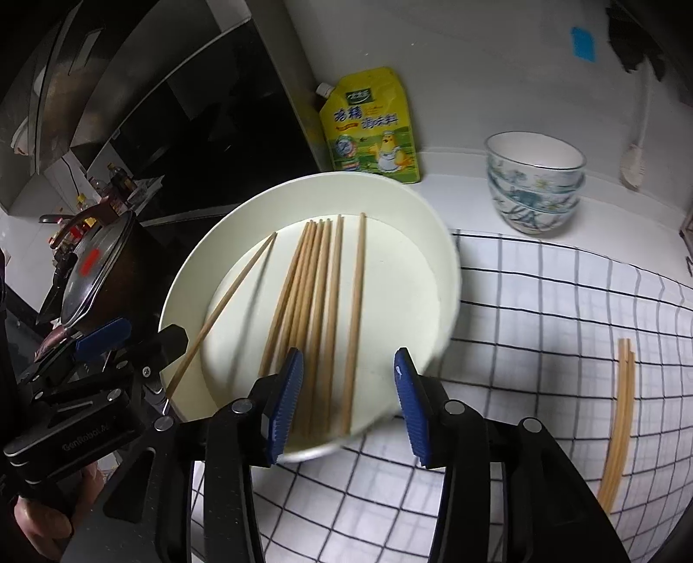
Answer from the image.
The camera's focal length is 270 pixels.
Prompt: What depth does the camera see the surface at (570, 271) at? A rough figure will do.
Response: About 0.21 meters.

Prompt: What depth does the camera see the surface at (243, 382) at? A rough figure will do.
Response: About 0.23 meters.

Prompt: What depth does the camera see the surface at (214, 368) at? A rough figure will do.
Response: About 0.25 meters.

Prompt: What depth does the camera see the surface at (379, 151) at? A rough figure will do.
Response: About 0.33 meters.

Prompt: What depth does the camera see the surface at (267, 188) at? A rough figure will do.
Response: About 0.39 meters.

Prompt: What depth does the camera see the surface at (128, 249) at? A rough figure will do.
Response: About 0.23 meters.

